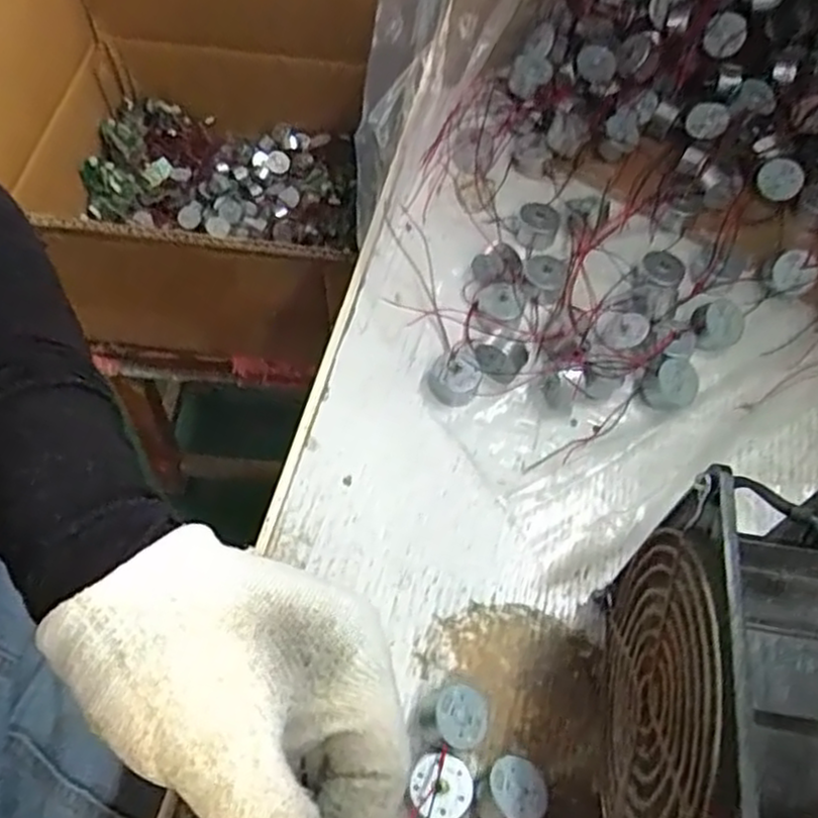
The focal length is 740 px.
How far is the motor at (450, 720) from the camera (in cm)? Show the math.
Edges: (456, 681), (456, 751)
Physical span ≈ 2.7 cm
Span in the image = 751 - 681 = 70 px
Depth = focal length · physical span / span in the image = 740 · 2.7 / 70 = 28.5 cm
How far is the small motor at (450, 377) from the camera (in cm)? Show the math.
Edges: (453, 348), (453, 407)
Physical span ≈ 2.8 cm
Span in the image = 407 - 348 = 59 px
Depth = focal length · physical span / span in the image = 740 · 2.8 / 59 = 35.1 cm
